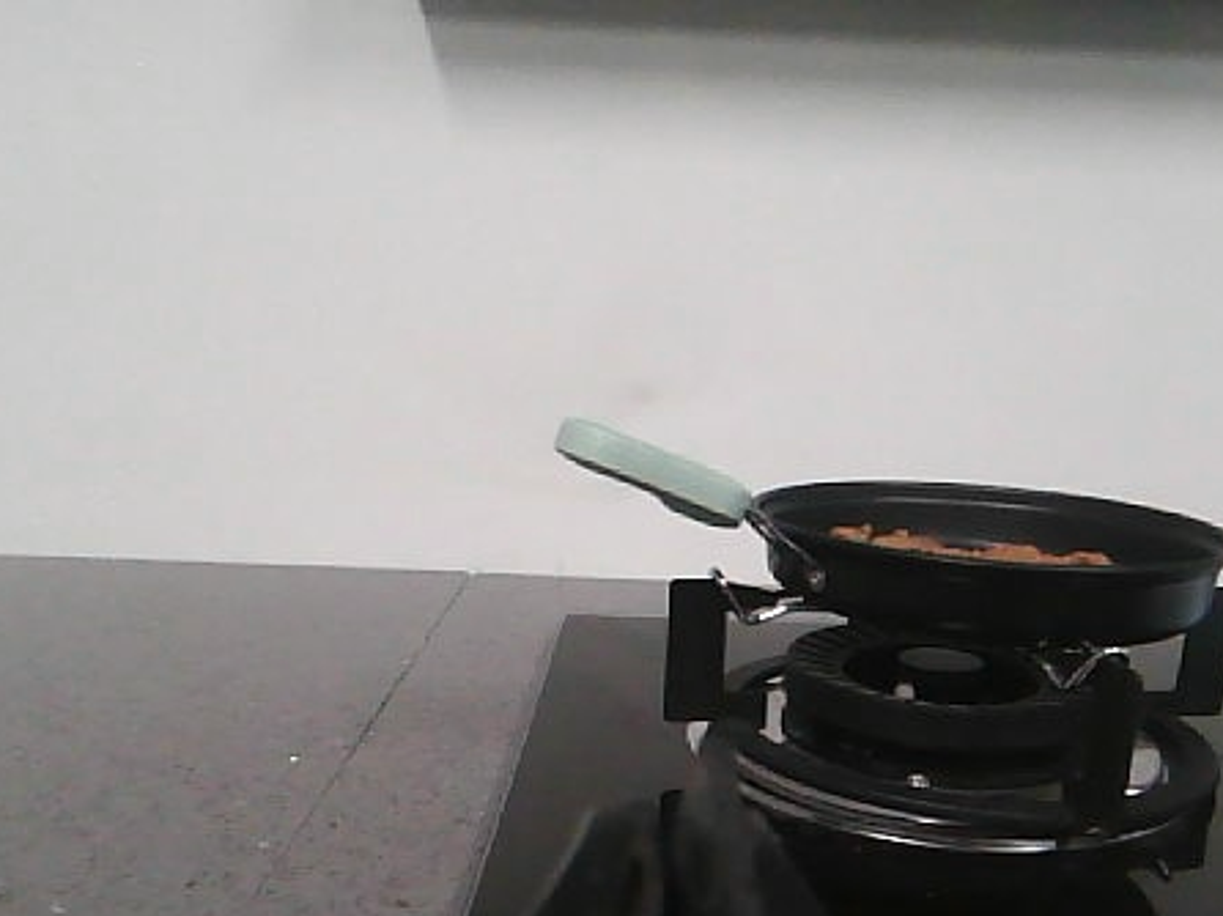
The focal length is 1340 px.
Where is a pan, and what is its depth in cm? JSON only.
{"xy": [1153, 591], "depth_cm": 40.0}
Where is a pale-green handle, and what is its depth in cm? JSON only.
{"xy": [706, 495], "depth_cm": 40.5}
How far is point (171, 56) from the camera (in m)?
0.67
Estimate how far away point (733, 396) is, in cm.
72.6
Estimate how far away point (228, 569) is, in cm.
74.0
